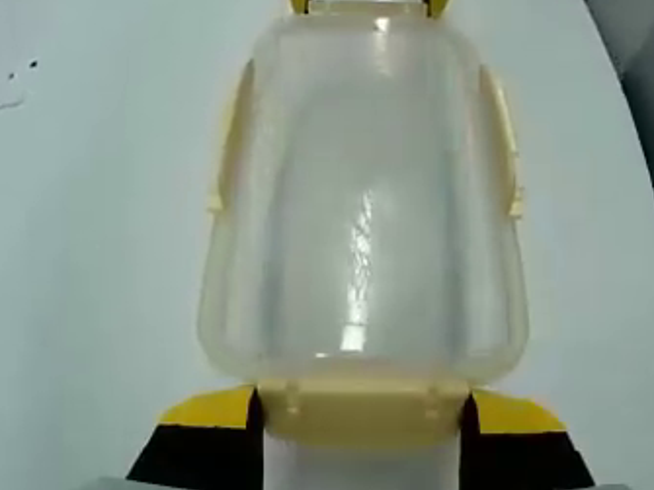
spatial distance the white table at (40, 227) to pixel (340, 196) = 23.8 centimetres.
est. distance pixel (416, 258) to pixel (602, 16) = 36.5 centimetres.
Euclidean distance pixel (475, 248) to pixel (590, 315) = 9.7 centimetres.
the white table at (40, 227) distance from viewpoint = 26.5 centimetres.
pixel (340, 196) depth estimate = 20.7 centimetres.
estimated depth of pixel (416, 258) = 19.7 centimetres.
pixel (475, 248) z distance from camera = 19.7 centimetres.
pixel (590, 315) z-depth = 21.3 centimetres.
